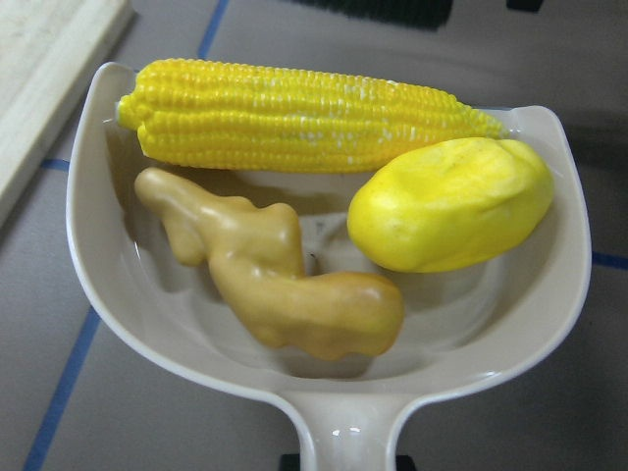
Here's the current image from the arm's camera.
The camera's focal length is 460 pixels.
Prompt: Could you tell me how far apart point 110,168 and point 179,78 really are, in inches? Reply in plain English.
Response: The direct distance between point 110,168 and point 179,78 works out to 2.1 in.

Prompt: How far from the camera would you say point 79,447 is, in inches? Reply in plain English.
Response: Point 79,447 appears at a camera distance of 10.1 in.

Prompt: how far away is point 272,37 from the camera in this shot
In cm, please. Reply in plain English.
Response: The z-distance from the camera to point 272,37 is 41.3 cm.

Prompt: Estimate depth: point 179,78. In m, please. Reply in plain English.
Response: From the lens, point 179,78 is about 0.206 m away.

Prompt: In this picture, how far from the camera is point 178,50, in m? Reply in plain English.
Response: The estimated depth of point 178,50 from the camera is 0.402 m.

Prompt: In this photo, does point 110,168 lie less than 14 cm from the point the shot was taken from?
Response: Nope

